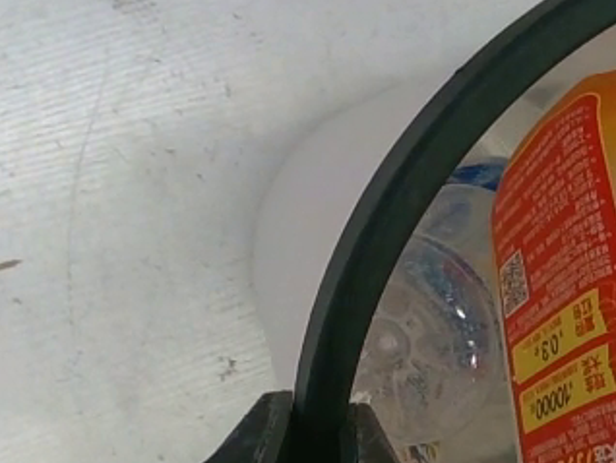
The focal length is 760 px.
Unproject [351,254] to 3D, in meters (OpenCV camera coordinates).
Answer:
(0.008, 0.004, 0.134)

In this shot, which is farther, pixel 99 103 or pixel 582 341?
pixel 99 103

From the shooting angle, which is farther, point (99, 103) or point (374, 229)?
point (99, 103)

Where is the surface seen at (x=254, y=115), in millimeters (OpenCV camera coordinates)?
(-24, -53, 364)

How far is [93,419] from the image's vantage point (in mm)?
365

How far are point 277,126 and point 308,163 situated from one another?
22 millimetres

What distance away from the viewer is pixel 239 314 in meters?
0.373

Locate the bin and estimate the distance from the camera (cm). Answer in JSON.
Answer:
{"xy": [376, 254], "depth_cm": 13.4}

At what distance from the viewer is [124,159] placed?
0.356 metres

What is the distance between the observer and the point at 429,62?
1.239 feet

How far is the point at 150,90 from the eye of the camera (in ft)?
1.163

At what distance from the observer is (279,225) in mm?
371

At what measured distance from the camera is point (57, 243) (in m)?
0.353

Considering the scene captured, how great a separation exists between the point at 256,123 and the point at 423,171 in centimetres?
23.7

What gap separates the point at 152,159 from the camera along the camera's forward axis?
1.174 feet

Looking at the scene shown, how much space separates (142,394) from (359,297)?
0.259m

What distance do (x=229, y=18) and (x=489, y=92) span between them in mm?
242

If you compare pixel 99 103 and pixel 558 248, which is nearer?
pixel 558 248
